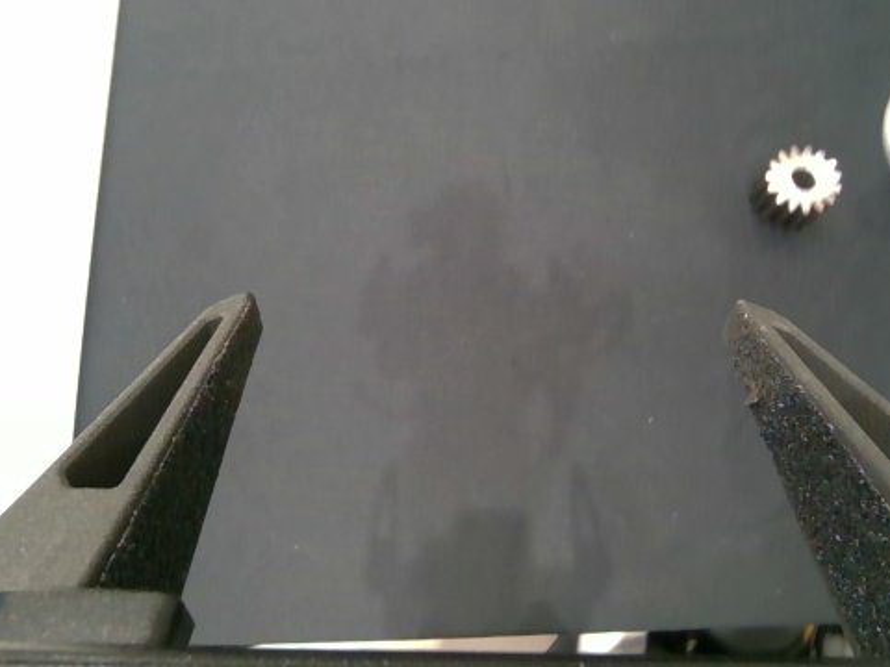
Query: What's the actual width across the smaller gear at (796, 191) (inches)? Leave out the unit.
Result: 1.6
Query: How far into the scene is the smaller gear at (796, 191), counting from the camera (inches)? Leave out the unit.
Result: 13.9
